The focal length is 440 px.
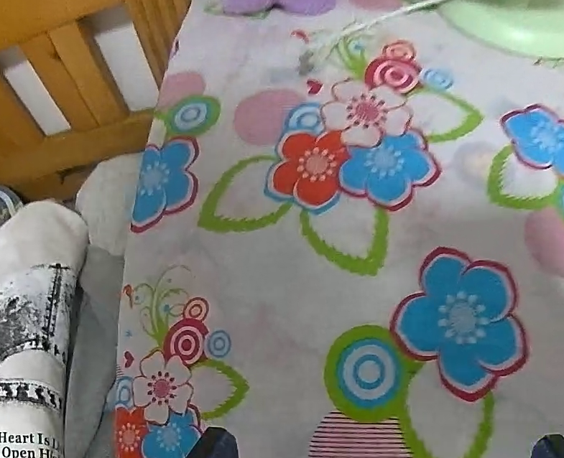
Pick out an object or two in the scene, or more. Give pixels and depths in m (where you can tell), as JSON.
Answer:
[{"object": "wooden chair", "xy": [11, 88]}, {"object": "cloth", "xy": [348, 260], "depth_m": 0.276}]

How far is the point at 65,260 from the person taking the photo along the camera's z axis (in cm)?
47.7

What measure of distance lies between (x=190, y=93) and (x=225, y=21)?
0.385 ft

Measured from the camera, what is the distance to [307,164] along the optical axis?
1.049 ft

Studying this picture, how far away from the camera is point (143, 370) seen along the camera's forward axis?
25.7 centimetres

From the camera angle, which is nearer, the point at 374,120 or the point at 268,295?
the point at 268,295

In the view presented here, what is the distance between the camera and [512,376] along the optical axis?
0.224 metres

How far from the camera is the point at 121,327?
10.84 inches

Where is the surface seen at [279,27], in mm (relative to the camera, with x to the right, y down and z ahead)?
(-12, -204, 416)

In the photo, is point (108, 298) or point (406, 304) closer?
point (406, 304)

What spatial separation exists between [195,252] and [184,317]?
0.150 ft

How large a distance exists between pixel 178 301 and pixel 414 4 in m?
0.362

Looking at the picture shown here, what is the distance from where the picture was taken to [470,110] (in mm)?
332

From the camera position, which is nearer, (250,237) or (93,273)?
(250,237)

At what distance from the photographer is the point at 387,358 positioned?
0.792 feet

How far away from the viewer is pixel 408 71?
362 mm

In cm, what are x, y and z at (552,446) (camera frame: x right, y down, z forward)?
(6.5, 5.2, 8.4)

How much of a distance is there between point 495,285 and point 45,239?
1.601ft
